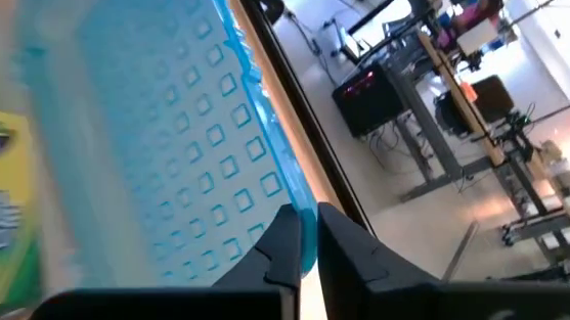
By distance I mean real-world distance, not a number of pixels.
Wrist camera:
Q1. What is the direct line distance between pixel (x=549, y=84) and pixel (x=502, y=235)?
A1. Estimated: 1.75 metres.

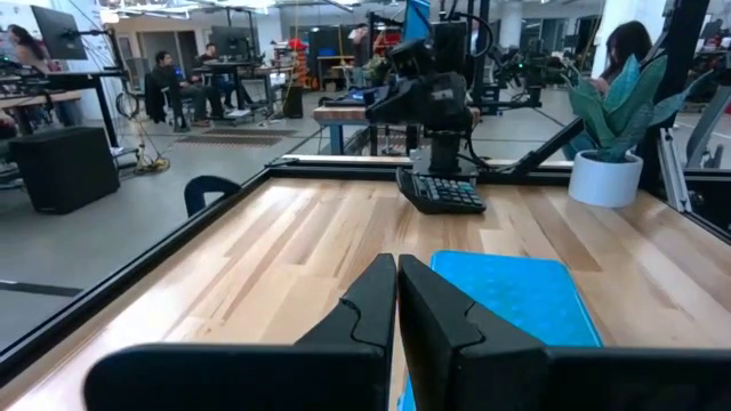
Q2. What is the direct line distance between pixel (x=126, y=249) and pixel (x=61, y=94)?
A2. Estimated: 1.89 metres.

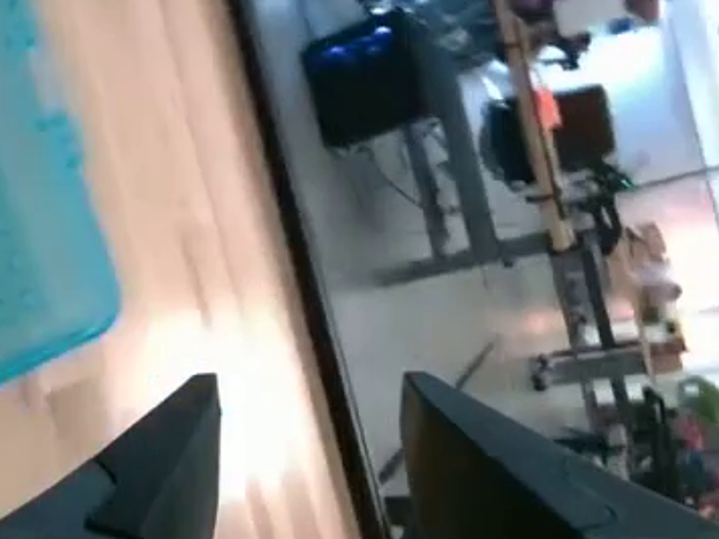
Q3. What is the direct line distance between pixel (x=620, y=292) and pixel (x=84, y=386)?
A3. Estimated: 4.16 metres.

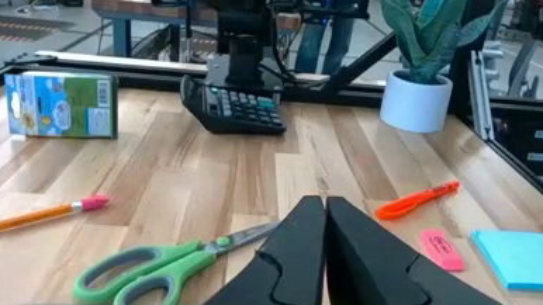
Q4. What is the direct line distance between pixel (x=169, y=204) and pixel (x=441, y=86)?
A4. Estimated: 0.43 metres.

